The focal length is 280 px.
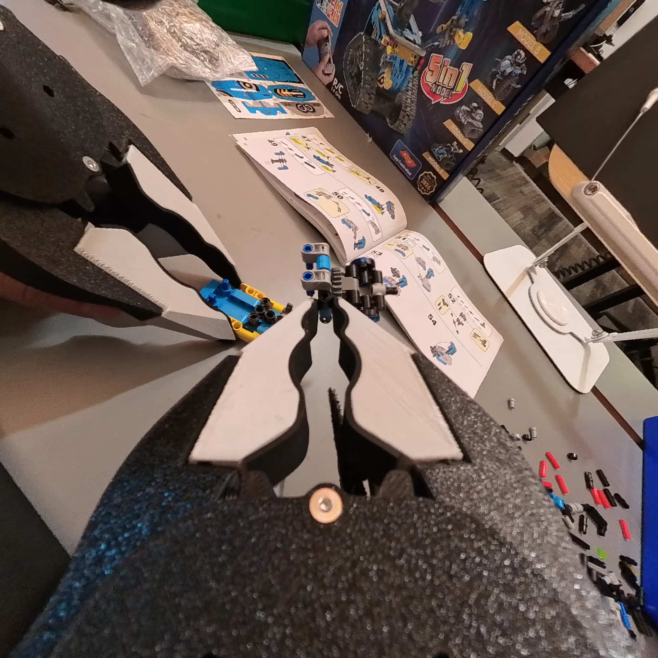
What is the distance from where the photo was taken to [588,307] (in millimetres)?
1587

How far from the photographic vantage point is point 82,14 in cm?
28.0

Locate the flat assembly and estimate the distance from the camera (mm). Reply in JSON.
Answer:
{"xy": [242, 304], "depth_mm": 208}

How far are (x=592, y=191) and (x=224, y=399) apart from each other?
0.395m

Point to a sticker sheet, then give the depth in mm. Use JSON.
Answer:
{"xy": [263, 89], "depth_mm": 361}

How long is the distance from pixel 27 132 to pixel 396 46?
0.421 m

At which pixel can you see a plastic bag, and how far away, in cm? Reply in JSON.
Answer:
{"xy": [178, 39], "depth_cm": 26.7}

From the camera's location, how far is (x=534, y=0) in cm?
24.8

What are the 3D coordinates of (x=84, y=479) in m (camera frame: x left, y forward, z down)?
(0.121, 0.137, 0.075)

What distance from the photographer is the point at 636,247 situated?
261mm

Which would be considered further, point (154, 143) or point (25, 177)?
point (154, 143)

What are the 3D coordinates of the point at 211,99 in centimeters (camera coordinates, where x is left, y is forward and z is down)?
(13.1, 30.7, -25.5)

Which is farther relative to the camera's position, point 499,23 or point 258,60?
point 258,60

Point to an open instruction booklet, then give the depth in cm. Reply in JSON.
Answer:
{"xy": [356, 220], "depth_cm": 28.4}

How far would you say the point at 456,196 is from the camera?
0.463 meters

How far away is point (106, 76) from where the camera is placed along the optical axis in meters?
0.257

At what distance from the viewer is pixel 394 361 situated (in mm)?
92

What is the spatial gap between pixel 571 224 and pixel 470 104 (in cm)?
375.0

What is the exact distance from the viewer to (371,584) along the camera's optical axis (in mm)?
42

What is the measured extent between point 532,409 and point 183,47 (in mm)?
519
